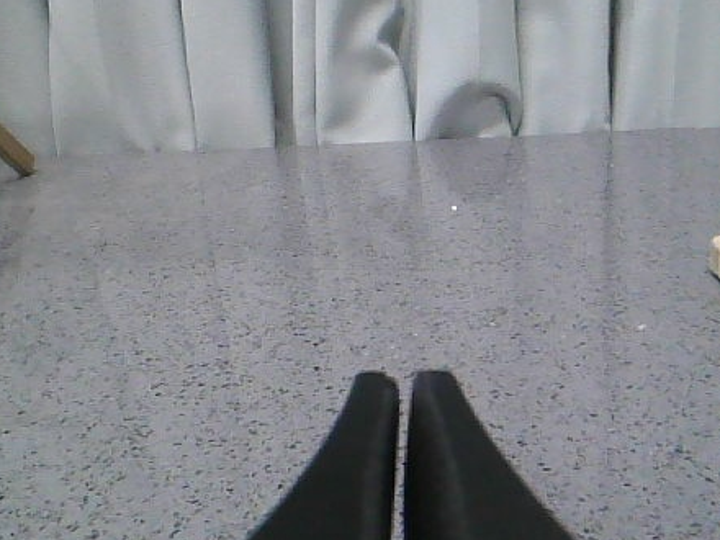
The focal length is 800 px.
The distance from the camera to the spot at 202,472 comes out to twenty-nine centimetres.
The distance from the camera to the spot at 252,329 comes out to thirty-nine centimetres.
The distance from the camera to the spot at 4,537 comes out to twenty-seven centimetres.
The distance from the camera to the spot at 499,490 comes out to eight centimetres.
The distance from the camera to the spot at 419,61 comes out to seventy-one centimetres.
